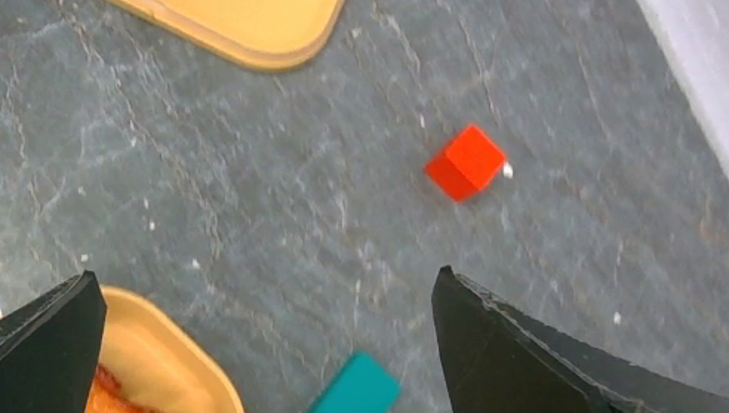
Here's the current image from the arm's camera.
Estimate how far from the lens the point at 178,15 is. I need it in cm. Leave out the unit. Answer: 30.4
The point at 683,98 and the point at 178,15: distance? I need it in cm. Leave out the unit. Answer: 31.7
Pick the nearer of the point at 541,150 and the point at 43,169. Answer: point at 43,169
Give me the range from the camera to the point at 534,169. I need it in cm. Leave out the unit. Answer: 37.1
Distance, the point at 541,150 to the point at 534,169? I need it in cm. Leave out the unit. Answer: 1.4
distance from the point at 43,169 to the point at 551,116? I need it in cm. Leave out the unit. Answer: 27.7
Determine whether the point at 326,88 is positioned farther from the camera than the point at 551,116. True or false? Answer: False
